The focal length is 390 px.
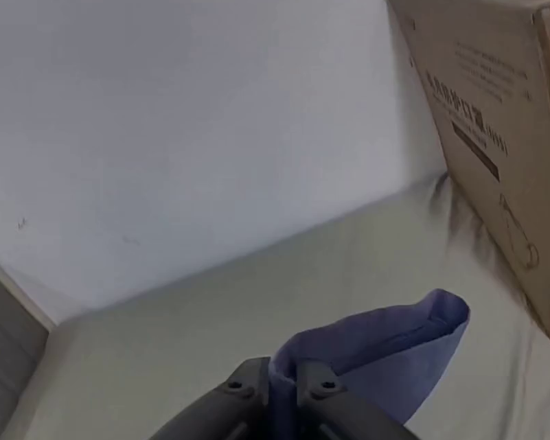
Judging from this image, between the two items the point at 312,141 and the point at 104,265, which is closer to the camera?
the point at 312,141

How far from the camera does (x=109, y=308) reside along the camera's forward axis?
1.248 m

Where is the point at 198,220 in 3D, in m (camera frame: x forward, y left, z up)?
(1.097, 0.219, -0.001)

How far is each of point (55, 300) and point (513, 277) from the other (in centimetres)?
145.1

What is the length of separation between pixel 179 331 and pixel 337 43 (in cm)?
80.7

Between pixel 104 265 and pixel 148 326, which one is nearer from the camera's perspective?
pixel 148 326

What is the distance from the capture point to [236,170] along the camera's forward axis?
1008 mm

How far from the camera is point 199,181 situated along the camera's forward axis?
1.028 meters

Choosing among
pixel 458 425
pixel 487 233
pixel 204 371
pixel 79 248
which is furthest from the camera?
pixel 79 248

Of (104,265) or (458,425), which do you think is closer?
(458,425)

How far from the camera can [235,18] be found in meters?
0.795

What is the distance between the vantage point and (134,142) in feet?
3.182

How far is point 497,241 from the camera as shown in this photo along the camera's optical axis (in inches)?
27.35

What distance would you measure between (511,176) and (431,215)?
0.386m

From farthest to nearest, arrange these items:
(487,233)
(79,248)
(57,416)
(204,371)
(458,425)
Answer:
(79,248) → (57,416) → (204,371) → (487,233) → (458,425)

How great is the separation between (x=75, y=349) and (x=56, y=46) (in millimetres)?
922

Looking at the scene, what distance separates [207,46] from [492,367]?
33.81 inches

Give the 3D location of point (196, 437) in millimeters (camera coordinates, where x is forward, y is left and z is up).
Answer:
(72, 16, -45)

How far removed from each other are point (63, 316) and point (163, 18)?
1157 millimetres

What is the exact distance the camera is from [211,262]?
46.42 inches

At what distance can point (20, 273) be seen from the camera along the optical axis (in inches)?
49.26

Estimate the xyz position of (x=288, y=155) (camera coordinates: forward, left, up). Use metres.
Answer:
(0.981, -0.035, 0.164)

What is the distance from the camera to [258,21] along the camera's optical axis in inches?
31.42
